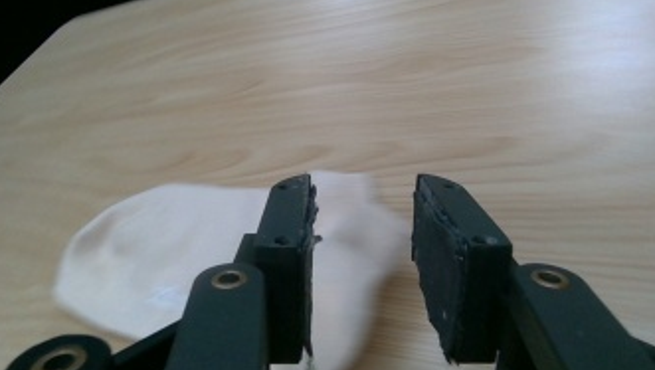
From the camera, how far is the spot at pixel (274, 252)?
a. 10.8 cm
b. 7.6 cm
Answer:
b
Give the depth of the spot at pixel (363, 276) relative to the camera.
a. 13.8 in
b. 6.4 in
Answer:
b
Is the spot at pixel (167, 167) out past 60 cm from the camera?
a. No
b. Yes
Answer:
a
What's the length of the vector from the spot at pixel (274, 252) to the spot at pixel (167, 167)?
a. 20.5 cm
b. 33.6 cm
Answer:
a
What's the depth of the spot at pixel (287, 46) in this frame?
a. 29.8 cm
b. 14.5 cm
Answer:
a
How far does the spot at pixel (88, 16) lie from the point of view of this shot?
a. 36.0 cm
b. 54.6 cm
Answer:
b
